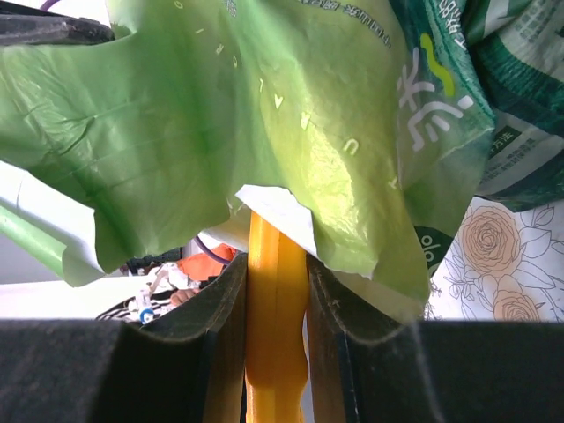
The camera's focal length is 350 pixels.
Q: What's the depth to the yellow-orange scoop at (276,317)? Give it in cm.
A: 11.3 centimeters
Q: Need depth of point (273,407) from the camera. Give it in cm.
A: 11.1 centimeters
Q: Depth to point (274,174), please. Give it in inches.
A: 3.9 inches
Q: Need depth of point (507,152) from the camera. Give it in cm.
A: 13.0 centimeters
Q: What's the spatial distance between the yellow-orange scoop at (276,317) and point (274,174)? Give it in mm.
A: 47 millimeters
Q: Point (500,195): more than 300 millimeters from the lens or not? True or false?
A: False
